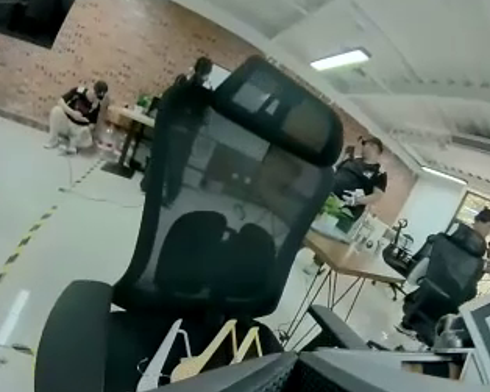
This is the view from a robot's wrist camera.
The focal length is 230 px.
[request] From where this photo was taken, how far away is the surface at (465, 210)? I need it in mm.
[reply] 3825 mm
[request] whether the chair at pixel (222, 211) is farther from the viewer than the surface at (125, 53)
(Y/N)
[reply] N
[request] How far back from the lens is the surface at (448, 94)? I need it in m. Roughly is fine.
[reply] 2.32 m
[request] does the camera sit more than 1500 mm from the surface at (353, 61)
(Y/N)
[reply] Y
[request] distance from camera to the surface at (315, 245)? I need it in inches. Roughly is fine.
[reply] 36 in
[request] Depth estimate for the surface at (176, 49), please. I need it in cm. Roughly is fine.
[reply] 345 cm
